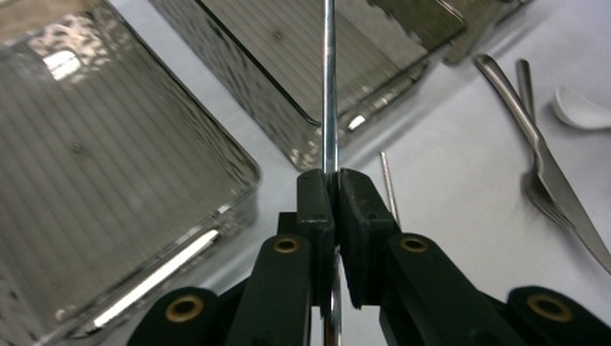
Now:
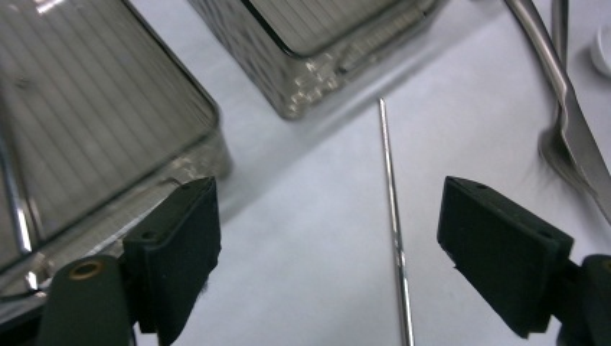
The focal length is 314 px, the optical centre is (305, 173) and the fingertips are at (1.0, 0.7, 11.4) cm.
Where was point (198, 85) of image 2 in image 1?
[243, 151]
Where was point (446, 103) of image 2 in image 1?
[437, 153]
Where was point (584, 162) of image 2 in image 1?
[561, 199]
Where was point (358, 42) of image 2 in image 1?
[363, 109]
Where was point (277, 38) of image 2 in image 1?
[301, 110]
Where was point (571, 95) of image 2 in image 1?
[542, 143]
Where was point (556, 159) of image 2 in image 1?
[538, 198]
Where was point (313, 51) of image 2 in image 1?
[329, 119]
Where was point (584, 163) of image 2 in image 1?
[561, 200]
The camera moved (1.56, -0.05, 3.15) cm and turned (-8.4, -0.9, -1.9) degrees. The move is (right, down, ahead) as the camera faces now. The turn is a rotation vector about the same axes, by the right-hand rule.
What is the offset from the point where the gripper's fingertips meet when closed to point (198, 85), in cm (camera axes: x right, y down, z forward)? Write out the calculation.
In image 1: (243, 151)
Lens distortion: small
Corrected for the turn = (243, 151) rotated by (8.4, 0.9, 1.9) degrees = (248, 102)
Disparity in x = 248 - 198 = 50 px
Pixels from centre = 248 - 305 = -57 px
Depth = (focal length * move right - pixels from centre * move ahead) / disparity = (314 * 1.56 - (-57) * 3.15) / 50 = (489.84 - (-179.55)) / 50 = 669.39 / 50 = 13.4 cm
Right of the camera = (x - centre x) * depth / focal length = (198 - 305) * 13.4 / 314 = -4.6 cm
Down from the camera = (y - centre y) * depth / focal length = (85 - 173) * 13.4 / 314 = -3.8 cm
Offset = (right, down, depth) - fingertips = (-4.6, -3.8, 13.4) - (1.0, 0.7, 11.4) = (-5.6, -4.5, 2.0) cm
Would the fingertips close on that exact spot? no
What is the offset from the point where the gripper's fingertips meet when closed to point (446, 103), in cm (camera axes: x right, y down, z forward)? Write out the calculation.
In image 1: (437, 153)
Lens distortion: small
Corrected for the turn = (437, 153) rotated by (8.4, 0.9, 1.9) degrees = (447, 110)
Disparity in y = 110 - 103 = 7 px, too small to triangulate
Depth ~ 23.7 cm
Right of the camera = (x - centre x) * depth / focal length = (446 - 305) * 23.7 / 314 = 10.6 cm
Down from the camera = (y - centre y) * depth / focal length = (103 - 173) * 23.7 / 314 = -5.3 cm
Offset = (right, down, depth) - fingertips = (10.6, -5.3, 23.7) - (1.0, 0.7, 11.4) = (9.6, -6.0, 12.3) cm
Would the fingertips close on that exact spot? no
